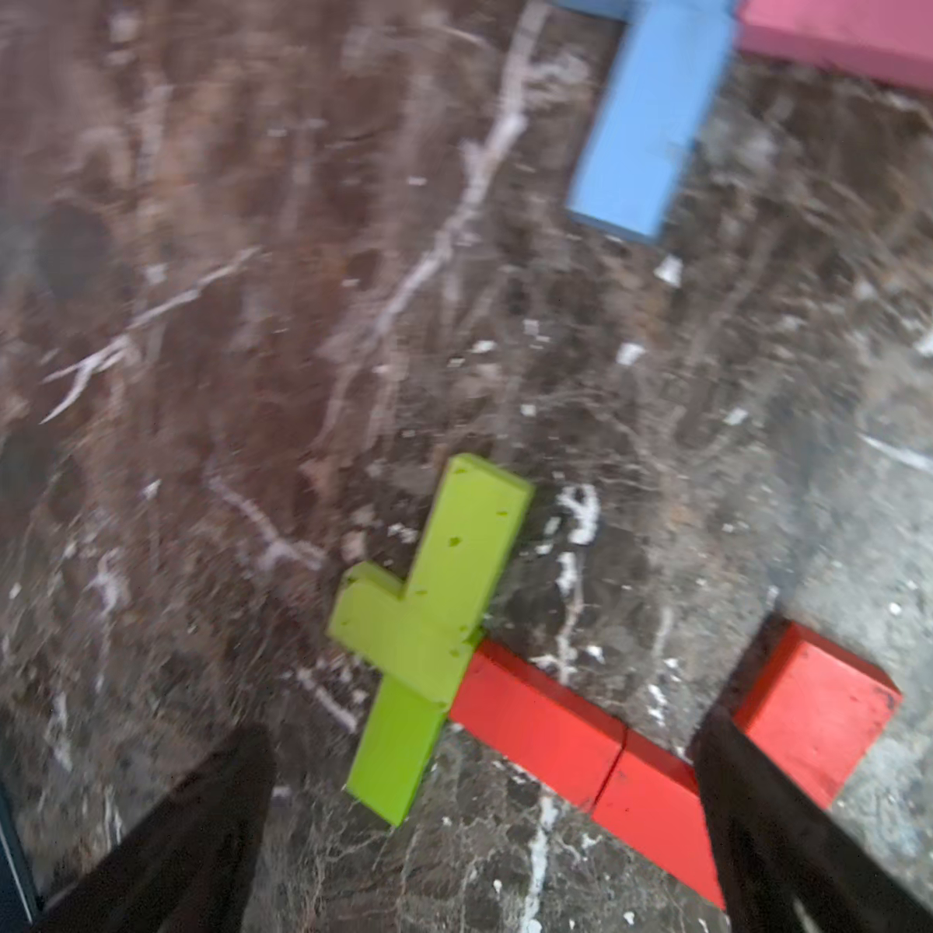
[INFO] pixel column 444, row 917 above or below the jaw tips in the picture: below
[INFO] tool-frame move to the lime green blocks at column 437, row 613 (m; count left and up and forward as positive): [0.02, -0.05, 0.09]
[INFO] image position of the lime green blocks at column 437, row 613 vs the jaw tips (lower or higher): higher
